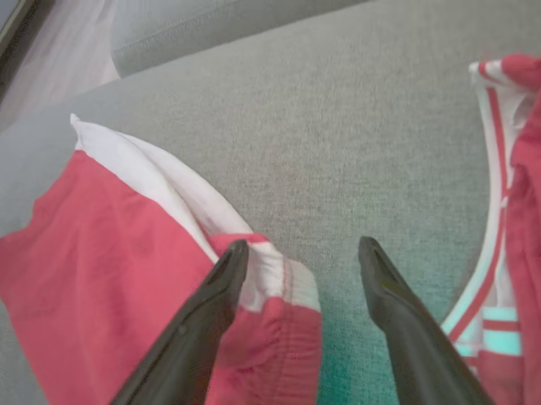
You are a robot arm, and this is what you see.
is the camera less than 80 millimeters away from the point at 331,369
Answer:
No
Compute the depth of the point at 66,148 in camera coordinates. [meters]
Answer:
About 0.323 meters from the camera.
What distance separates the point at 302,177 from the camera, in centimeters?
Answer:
Maybe 16.2 centimeters.
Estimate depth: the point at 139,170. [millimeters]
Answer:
197 millimeters from the camera.
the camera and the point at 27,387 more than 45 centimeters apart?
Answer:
No
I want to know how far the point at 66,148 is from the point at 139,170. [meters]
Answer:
roughly 0.186 meters
